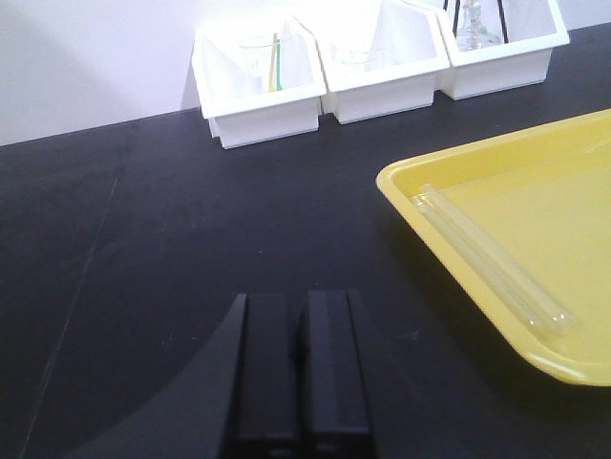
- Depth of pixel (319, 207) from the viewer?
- 46.5 cm
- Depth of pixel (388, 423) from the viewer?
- 7.1 cm
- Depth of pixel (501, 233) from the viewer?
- 38.2 cm
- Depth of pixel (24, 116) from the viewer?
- 75.2 cm
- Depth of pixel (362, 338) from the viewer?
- 9.4 cm
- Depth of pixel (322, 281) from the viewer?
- 36.9 cm
